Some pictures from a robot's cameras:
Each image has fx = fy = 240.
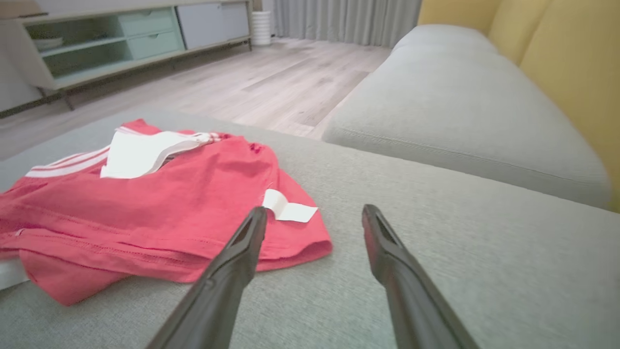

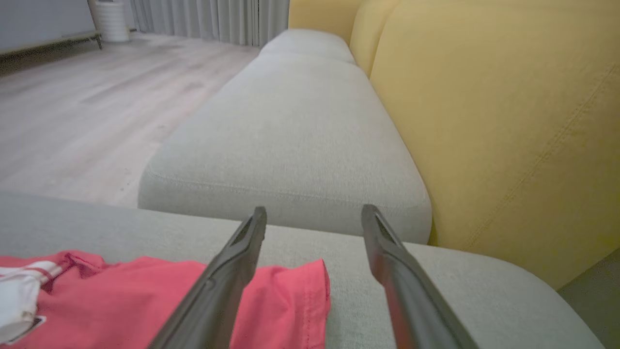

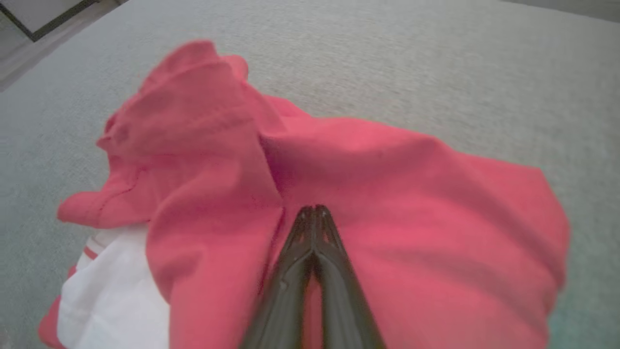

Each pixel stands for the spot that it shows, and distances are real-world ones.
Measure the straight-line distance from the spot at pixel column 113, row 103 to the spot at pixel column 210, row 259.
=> 22.0 cm
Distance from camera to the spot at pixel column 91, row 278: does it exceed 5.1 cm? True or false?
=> true
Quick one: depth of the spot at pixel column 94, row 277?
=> 11.0 cm
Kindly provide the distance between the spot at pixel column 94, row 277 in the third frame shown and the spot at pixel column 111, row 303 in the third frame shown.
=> 1.7 cm
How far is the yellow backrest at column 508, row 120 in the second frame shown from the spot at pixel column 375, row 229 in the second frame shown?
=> 38.9 cm
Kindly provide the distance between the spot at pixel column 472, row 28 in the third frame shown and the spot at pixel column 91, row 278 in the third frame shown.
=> 29.1 cm
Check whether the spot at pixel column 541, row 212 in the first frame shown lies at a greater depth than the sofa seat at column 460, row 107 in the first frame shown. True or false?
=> false
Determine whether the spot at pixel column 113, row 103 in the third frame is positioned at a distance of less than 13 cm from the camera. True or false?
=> false
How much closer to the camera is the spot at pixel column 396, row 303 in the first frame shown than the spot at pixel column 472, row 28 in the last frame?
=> 10.6 cm
